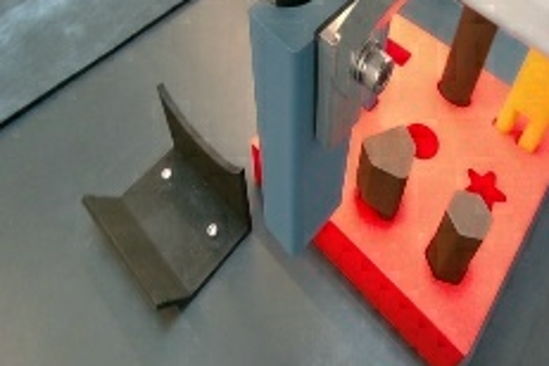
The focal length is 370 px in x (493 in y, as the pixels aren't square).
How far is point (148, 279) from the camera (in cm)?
31.5
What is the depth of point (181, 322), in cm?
33.0
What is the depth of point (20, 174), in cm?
40.3
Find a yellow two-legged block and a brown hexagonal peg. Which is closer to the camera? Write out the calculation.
Yellow two-legged block: pixel (543, 86), depth ~ 31.9 cm
Brown hexagonal peg: pixel (386, 160), depth ~ 28.6 cm
Depths: 28.6 < 31.9
Closer to the camera: brown hexagonal peg
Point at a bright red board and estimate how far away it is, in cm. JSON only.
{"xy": [386, 262], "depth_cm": 30.2}
